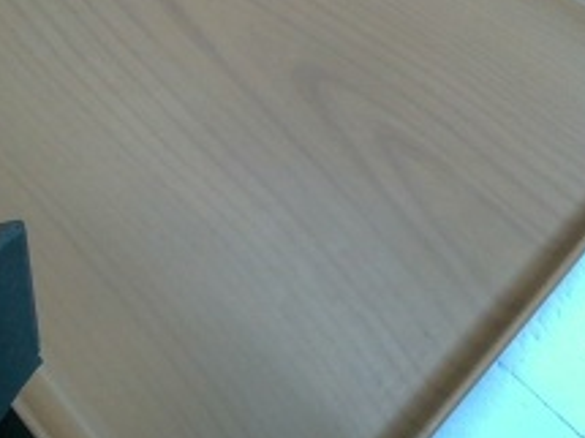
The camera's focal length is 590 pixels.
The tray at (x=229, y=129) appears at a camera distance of 20.6 cm.
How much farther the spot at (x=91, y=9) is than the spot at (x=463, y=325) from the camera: 4.3 cm.
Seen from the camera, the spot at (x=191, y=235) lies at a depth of 18.8 cm.
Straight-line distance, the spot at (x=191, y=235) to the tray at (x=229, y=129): 4.2 cm.
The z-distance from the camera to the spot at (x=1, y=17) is 22.0 cm.
